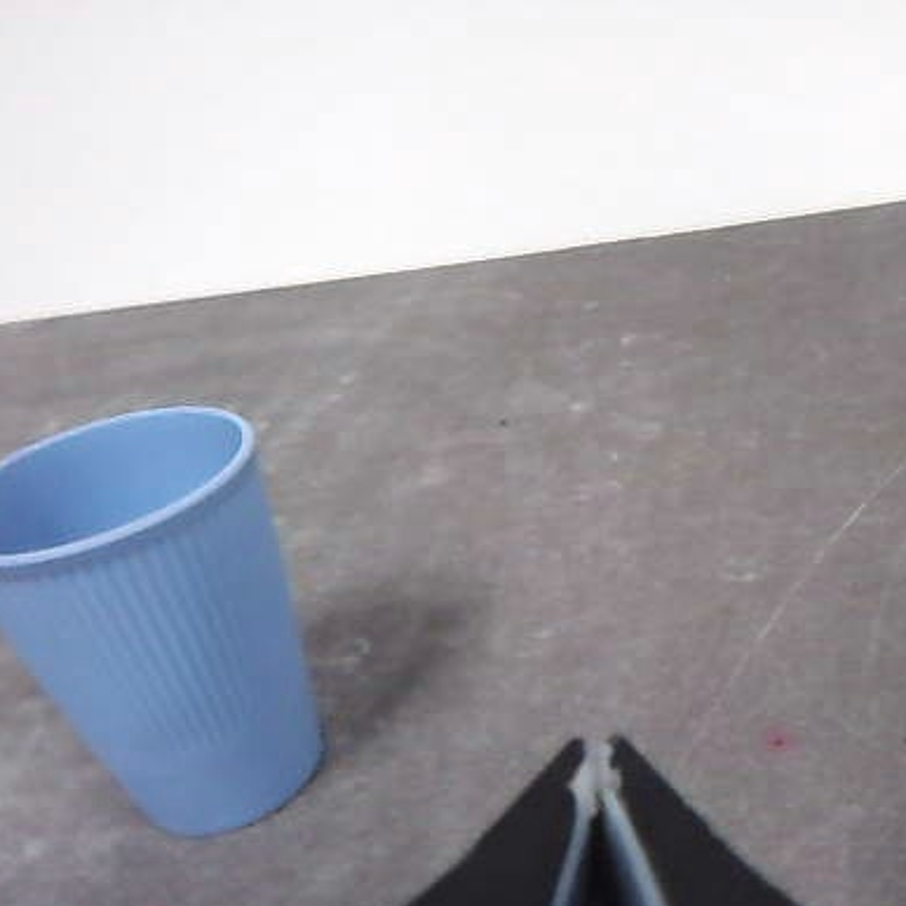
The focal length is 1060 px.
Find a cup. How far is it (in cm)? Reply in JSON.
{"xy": [118, 550], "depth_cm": 24.9}
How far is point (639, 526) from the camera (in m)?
0.415
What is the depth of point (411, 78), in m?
0.691
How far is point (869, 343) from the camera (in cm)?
52.0
